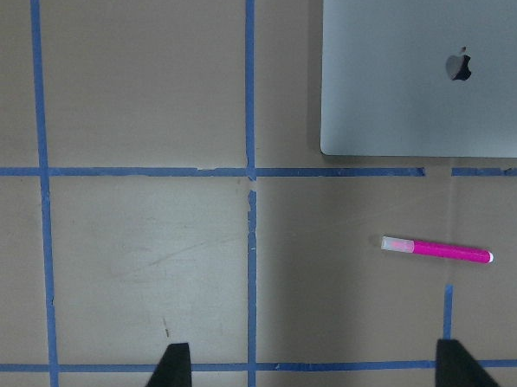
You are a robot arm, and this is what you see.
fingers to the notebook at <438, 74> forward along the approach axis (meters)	0.319
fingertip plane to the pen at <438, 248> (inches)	12.5
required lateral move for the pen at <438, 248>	right
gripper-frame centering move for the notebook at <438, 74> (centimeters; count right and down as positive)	+16.6, -17.3
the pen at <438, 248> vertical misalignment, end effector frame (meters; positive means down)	+0.029
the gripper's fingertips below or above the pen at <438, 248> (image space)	below
